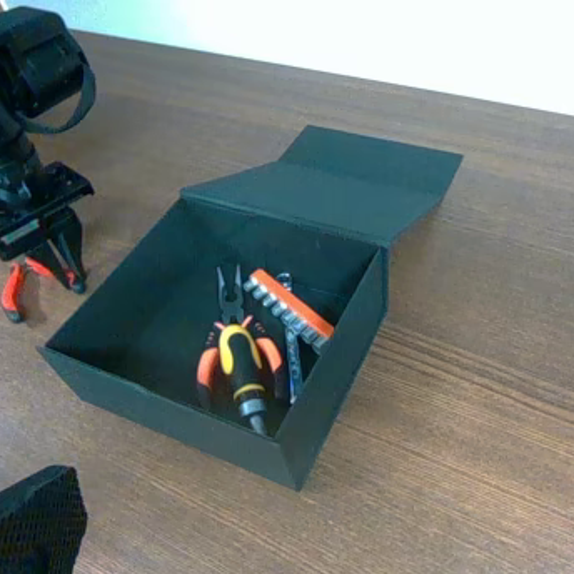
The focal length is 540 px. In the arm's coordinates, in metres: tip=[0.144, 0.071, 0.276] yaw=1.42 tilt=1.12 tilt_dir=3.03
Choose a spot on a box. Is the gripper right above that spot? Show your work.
Box: at (307, 216)
Going straight down, the gripper lands: below the image
Gap right in the image ≈ -0.048 m
Gap up in the image ≈ 0.313 m
Image right, in the arm's axes = (cos(yaw), sin(yaw)) = (cos(1.42), sin(1.42)) = (0.150, 0.989)
Image up, in the arm's axes = (-sin(yaw), cos(yaw)) = (-0.989, 0.150)
Move = gap right * image right + gap up * image up = -0.048 * (0.150, 0.989) + 0.313 * (-0.989, 0.150) = (-0.317, -0.001) m
Target = tip + move = (0.144, 0.071) + (-0.317, -0.001) = (-0.173, 0.070) m
Length of the move = sqrt((-0.317)^2 + (-0.001)^2) = 0.317 m
Lined up (within 0.02 m)? 0.317 >= 0.02, so no
